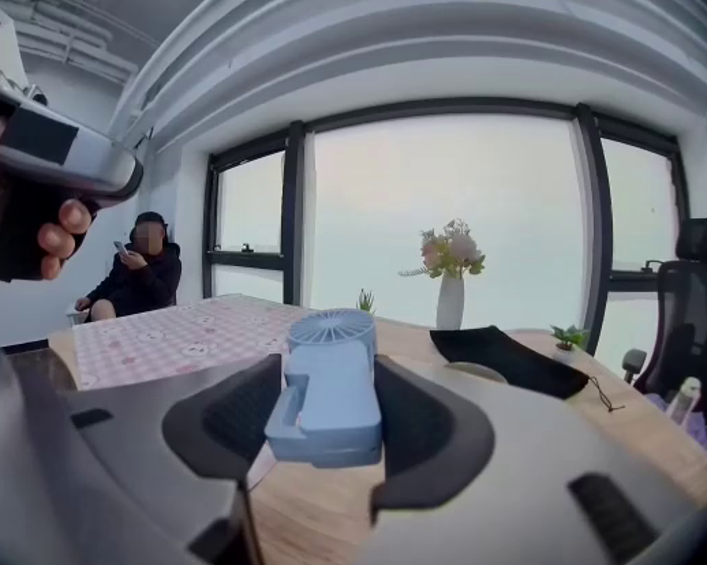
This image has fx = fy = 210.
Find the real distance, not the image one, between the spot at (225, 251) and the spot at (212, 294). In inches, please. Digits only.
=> 17.9
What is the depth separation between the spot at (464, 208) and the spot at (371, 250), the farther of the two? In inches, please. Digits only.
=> 7.6
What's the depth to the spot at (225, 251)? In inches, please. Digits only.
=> 57.3
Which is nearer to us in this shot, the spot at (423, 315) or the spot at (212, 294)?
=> spot at (423, 315)
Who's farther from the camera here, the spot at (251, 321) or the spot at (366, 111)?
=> spot at (366, 111)
